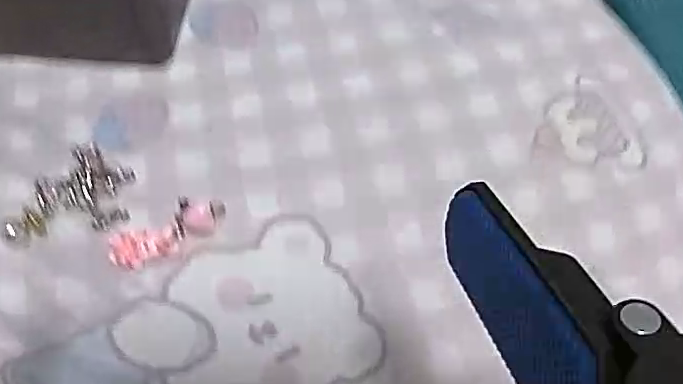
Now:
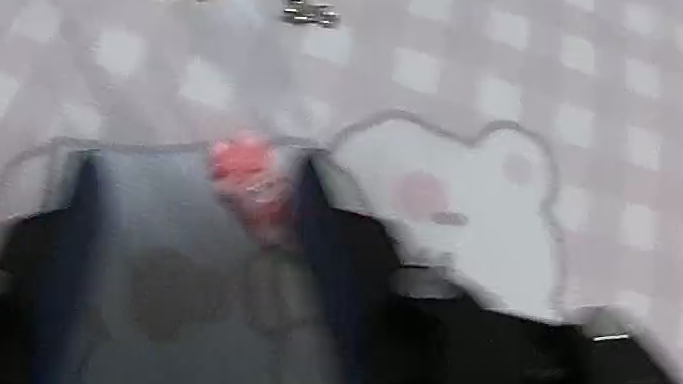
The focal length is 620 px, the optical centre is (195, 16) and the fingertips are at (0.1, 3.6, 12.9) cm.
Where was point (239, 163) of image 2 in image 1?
[112, 328]
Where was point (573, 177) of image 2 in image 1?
[340, 229]
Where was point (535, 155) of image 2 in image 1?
[305, 229]
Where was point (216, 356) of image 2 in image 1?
out of view
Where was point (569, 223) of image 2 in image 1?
[348, 261]
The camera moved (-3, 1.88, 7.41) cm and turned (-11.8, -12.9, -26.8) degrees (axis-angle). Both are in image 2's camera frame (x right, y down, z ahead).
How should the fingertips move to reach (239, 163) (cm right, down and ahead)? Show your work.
Match in image 1: (112, 328)
Lens distortion: too large to triangulate
Depth: about 13.7 cm
Right of the camera = (x - centre x) * depth / focal length = (239 - 195) * 13.7 / 620 = 1.0 cm
Down from the camera = (y - centre y) * depth / focal length = (163 - 16) * 13.7 / 620 = 3.2 cm
Offset = (right, down, depth) - fingertips = (1.0, 3.2, 13.7) - (0.1, 3.6, 12.9) = (0.9, -0.4, 0.8) cm
Between the fingers? maybe
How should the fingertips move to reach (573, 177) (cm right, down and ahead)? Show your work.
Match in image 1: (340, 229)
Lens distortion: too large to triangulate
Depth: about 13.3 cm
Right of the camera: about 9.7 cm
Down from the camera: about 4.1 cm
Offset = (right, down, depth) - fingertips = (9.7, 4.1, 13.3) - (0.1, 3.6, 12.9) = (9.6, 0.5, 0.4) cm
Between the fingers? no
